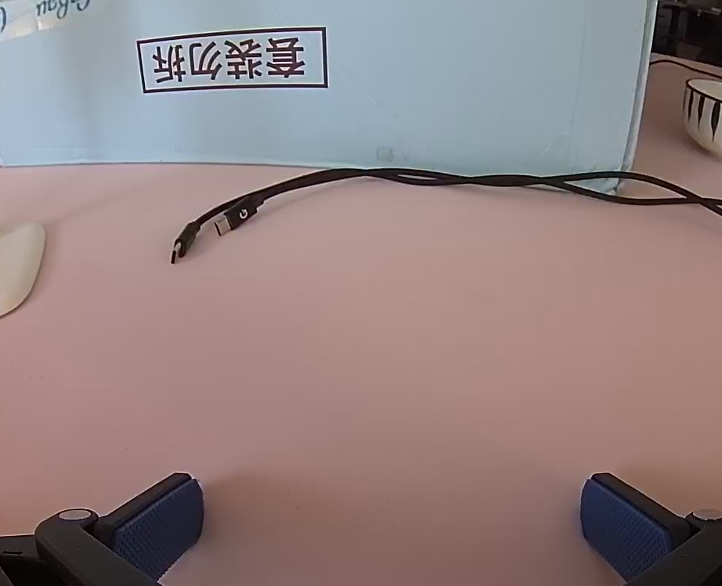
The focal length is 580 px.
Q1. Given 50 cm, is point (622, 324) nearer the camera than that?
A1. yes

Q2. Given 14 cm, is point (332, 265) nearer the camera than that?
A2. no

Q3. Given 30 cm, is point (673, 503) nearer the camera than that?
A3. yes

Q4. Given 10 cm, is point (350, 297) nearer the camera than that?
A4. no

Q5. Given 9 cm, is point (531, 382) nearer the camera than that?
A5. no

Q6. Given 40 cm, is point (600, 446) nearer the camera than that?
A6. yes

